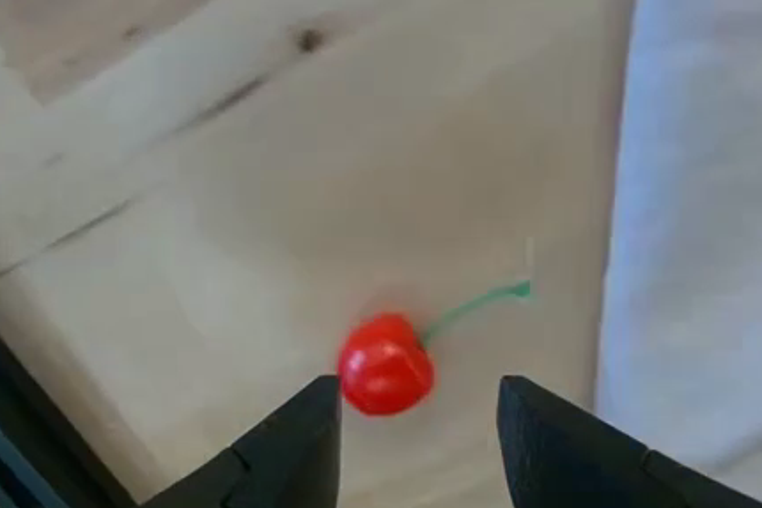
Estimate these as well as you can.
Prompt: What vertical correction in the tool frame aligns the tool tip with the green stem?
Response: up: 0.7 cm

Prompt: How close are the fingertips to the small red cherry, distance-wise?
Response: 3.7 cm

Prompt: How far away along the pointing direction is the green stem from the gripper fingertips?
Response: 5.0 cm

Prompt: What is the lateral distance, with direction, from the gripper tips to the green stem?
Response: right: 2.7 cm

